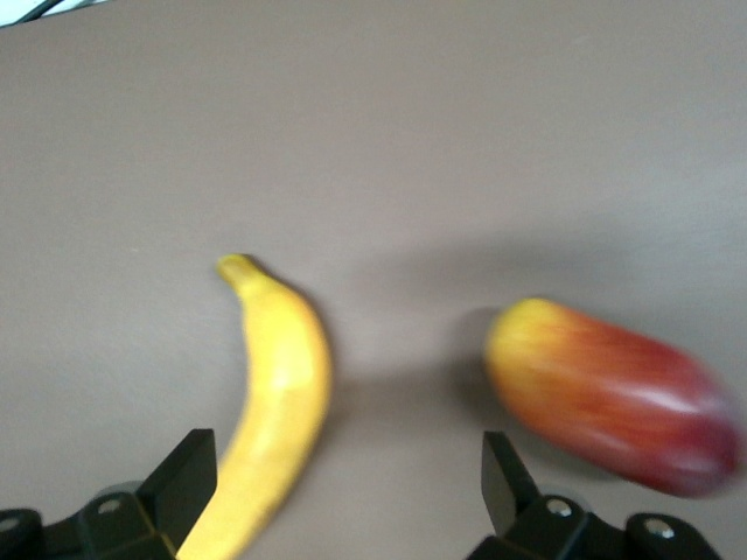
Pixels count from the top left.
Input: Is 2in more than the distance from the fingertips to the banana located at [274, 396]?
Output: No
